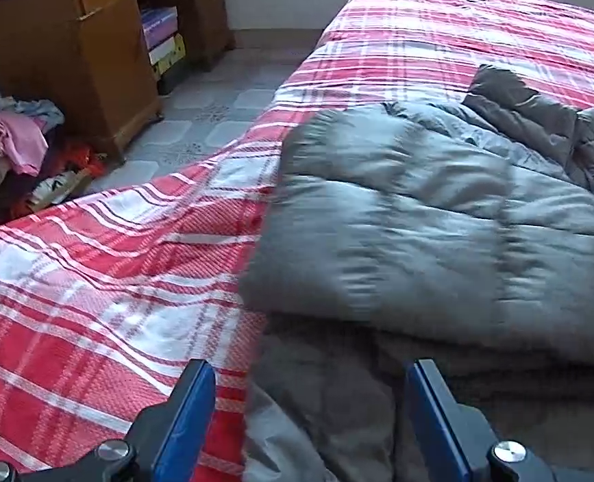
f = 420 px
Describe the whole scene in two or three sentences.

A grey quilted garment lies on a bed covered with a red and white plaid cloth, with two dark gripper fingers reaching in from the bottom of the view. Beyond the bed, brown furniture stands on a grey patterned tile floor. A pile of clothes and other items, including something pink, is at the left.

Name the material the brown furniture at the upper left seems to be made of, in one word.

Wood

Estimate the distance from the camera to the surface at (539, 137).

I'd say 33.0 centimeters.

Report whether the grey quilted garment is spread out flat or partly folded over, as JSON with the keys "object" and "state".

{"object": "grey quilted garment", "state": "partly folded over"}

